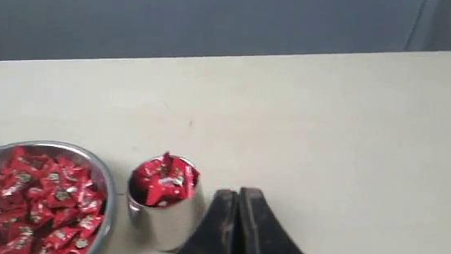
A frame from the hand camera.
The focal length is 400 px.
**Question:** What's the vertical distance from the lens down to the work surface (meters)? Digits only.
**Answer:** 0.364

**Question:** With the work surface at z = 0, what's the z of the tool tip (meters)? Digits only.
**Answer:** 0.263

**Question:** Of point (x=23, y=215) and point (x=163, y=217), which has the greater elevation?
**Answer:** point (x=163, y=217)

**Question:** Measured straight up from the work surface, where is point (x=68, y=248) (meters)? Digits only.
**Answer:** 0.017

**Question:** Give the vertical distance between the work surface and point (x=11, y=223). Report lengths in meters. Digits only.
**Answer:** 0.026

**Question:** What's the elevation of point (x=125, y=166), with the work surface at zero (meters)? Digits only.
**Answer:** 0.000

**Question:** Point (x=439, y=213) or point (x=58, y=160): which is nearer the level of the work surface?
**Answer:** point (x=439, y=213)

